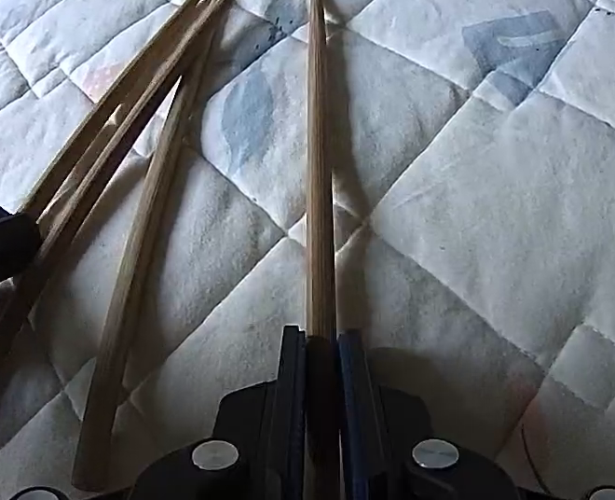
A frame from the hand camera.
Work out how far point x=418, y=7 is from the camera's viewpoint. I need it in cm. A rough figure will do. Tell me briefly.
In this image, the depth of point x=418, y=7 is roughly 21 cm.

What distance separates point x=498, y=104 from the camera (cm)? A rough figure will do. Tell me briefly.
Point x=498, y=104 lies at roughly 17 cm from the camera.

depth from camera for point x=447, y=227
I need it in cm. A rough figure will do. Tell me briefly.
Along the camera's viewing axis, point x=447, y=227 is 15 cm out.

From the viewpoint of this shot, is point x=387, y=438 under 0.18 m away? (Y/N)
Y

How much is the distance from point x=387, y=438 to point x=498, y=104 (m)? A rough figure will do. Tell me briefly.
Point x=387, y=438 and point x=498, y=104 sit about 0.12 m from each other.

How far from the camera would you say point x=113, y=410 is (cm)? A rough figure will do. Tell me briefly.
Measured from the camera, point x=113, y=410 is 14 cm away.

